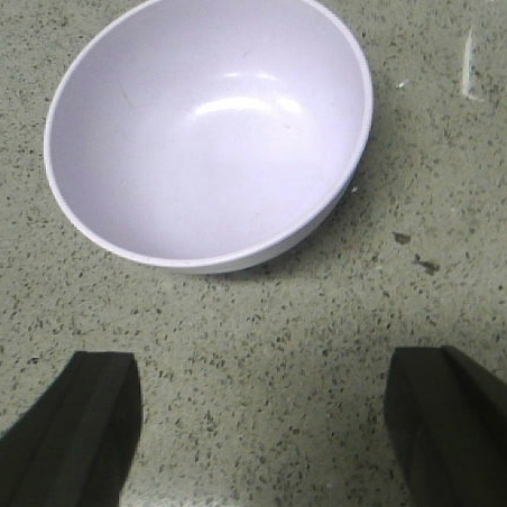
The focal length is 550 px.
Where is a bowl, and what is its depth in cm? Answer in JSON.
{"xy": [209, 125], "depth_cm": 27.3}
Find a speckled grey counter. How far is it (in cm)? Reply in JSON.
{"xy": [487, 214], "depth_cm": 24.6}
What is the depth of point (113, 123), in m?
0.26
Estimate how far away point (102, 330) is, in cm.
25.7
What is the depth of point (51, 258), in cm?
27.7
